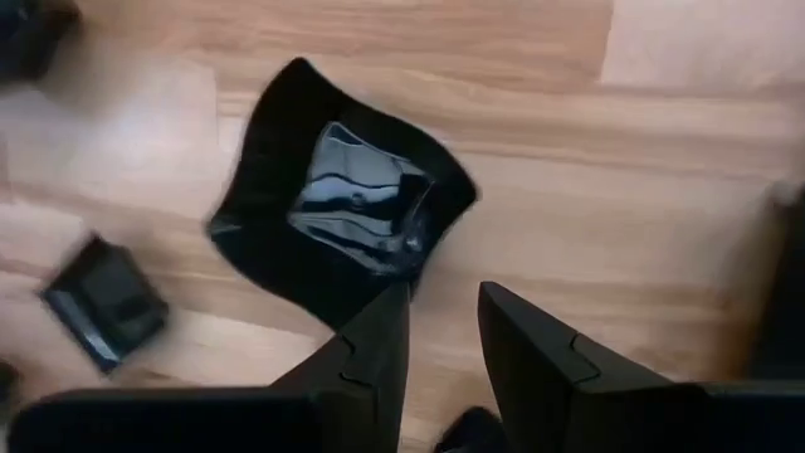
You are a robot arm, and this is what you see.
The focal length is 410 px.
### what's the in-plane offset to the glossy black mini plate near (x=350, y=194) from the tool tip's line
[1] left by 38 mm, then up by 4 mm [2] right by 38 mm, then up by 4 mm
[1]

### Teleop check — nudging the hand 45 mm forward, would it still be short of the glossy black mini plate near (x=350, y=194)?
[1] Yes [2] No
[1]

